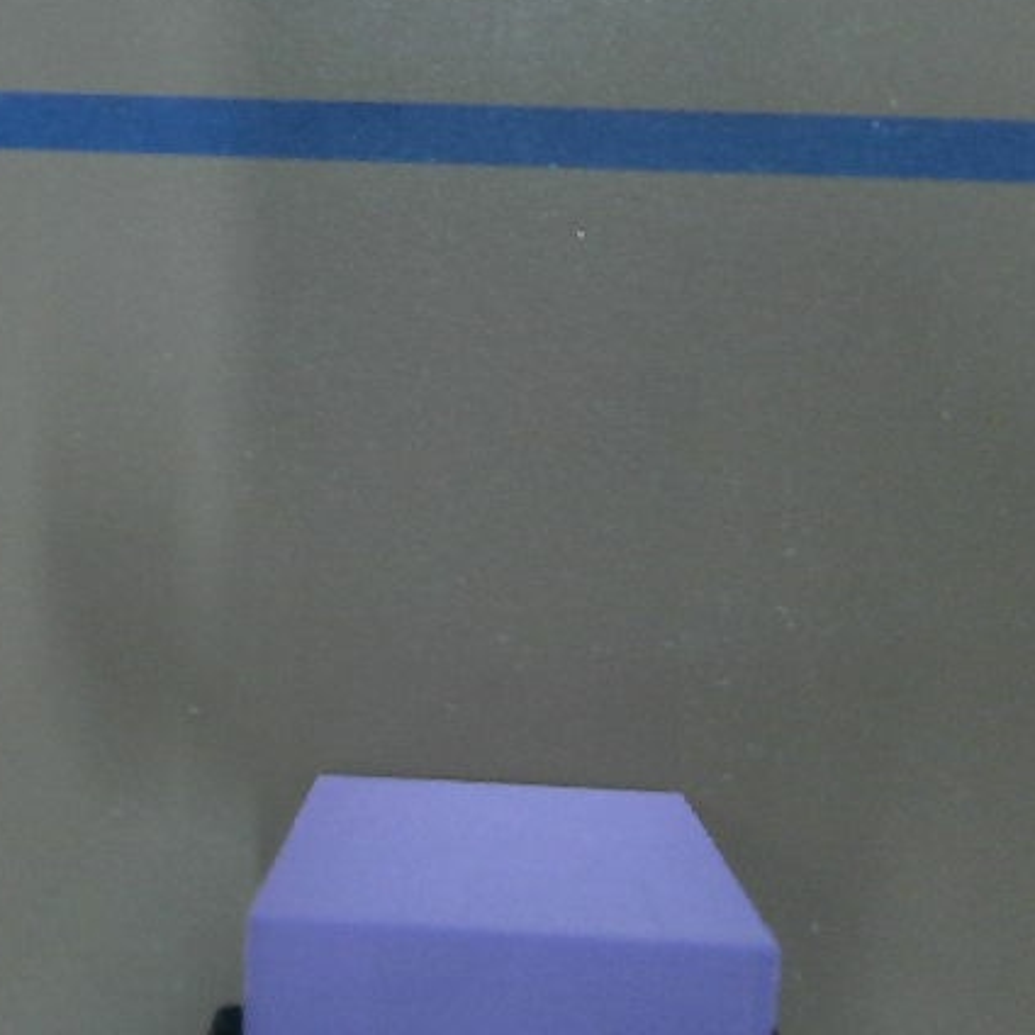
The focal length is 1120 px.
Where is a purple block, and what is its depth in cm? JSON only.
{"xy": [427, 907], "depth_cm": 12.1}
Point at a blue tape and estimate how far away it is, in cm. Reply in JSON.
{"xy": [96, 122], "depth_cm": 19.5}
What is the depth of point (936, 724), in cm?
18.5
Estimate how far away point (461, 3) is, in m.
0.191
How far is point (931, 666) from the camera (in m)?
0.185
